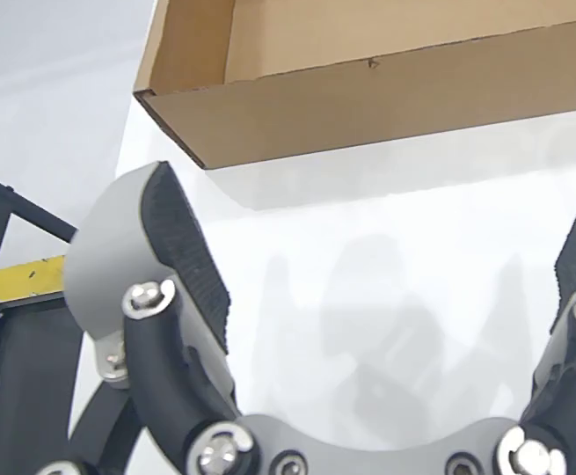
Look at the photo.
Range to the spot at (x=268, y=62)? Answer in a sentence. -> It's 27.4 centimeters away.
Give the depth of the spot at (x=534, y=288) relative to the camera. Answer in a sentence. -> I'd say 18.0 centimeters.
how far past the spot at (x=396, y=205) is the spot at (x=22, y=7), depth-wise
Tell me briefly. -> Estimated 131.8 centimeters.
Which is farther away in this picture, the spot at (x=249, y=100) or the spot at (x=50, y=84)? Tell me briefly. -> The spot at (x=50, y=84), by depth.
How far is the spot at (x=521, y=123) from where the picture was taken? Tell me briefly. -> Somewhere near 21.2 centimeters.
Distance, the spot at (x=396, y=205) to the spot at (x=521, y=123)? Tell me briefly. -> approx 8.5 centimeters
